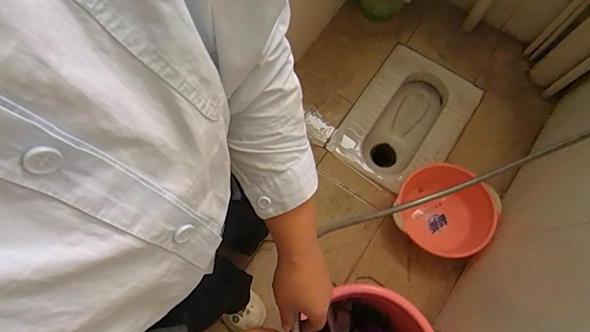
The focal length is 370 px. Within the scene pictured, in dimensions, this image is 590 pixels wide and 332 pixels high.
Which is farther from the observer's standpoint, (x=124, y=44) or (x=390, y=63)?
(x=390, y=63)

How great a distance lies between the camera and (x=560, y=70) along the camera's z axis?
1.240 meters

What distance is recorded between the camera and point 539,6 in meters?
1.202

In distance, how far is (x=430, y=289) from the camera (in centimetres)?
111.9

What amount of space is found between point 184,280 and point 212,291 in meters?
0.850

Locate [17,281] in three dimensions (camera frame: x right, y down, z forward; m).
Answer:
(-0.107, 0.045, 0.145)

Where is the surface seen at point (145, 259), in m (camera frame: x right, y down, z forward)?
(-0.080, 0.050, 0.199)

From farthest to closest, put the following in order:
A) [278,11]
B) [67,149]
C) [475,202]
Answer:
1. [475,202]
2. [278,11]
3. [67,149]

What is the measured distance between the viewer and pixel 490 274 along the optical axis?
1.027 m

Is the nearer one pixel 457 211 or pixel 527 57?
pixel 457 211

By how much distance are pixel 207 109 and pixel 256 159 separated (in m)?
0.128

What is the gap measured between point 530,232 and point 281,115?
970mm

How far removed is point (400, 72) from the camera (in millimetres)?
1308

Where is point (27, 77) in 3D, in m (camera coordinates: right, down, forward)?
(-0.089, -0.030, 0.125)

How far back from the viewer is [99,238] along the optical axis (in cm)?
17.0

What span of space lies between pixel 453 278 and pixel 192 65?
3.726 feet

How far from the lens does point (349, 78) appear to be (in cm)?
131.0

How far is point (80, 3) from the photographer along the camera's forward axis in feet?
0.456

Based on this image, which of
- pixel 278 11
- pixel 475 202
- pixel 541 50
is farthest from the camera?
pixel 541 50

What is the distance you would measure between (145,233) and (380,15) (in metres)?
1.291

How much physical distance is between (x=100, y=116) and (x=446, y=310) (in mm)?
1118

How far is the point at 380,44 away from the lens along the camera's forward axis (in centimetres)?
132.3

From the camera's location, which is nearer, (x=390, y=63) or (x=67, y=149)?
(x=67, y=149)
